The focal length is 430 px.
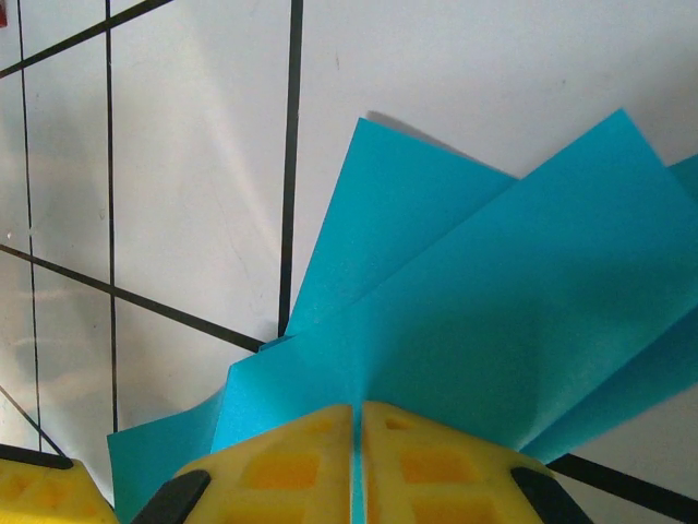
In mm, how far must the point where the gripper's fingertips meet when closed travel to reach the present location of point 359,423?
2

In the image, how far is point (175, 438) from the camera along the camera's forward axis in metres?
0.145

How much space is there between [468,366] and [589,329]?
0.021m

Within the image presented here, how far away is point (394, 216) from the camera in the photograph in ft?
0.282

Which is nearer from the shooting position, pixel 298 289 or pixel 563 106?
pixel 563 106

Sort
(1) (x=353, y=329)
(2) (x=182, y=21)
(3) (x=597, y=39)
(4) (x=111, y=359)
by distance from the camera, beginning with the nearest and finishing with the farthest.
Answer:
(3) (x=597, y=39) < (1) (x=353, y=329) < (2) (x=182, y=21) < (4) (x=111, y=359)

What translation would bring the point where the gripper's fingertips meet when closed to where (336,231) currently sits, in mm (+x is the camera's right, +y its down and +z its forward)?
(-5, -42, 2)

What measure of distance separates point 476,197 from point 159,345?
12.3cm

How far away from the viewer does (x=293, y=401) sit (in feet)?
0.337

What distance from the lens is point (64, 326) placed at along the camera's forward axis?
0.686ft

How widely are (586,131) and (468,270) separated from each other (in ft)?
0.092

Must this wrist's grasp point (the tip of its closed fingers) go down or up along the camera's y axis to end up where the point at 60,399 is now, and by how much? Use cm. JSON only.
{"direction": "down", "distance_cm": 3.4}

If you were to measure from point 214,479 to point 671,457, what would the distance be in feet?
0.217

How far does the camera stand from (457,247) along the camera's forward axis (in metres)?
0.076

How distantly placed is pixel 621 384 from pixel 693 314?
0.014 m

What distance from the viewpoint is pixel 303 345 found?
0.100 meters

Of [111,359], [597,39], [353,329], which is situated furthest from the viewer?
[111,359]

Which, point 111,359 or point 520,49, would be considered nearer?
point 520,49

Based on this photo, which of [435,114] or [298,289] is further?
[298,289]

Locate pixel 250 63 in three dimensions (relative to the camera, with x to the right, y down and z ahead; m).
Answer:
(-0.025, -0.052, 0.111)

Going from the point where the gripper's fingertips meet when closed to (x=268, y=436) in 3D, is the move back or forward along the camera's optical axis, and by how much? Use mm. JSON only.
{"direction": "back", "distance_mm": 18}

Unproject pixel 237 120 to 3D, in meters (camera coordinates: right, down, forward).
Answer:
(-0.030, -0.039, 0.116)

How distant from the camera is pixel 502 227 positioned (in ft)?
0.232

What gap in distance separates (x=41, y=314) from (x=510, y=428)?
9.80 inches

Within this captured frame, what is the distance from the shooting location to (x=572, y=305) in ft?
0.214

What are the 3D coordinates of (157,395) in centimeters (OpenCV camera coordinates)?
(-6.9, 4.7, 15.5)

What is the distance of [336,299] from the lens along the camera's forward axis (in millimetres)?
96
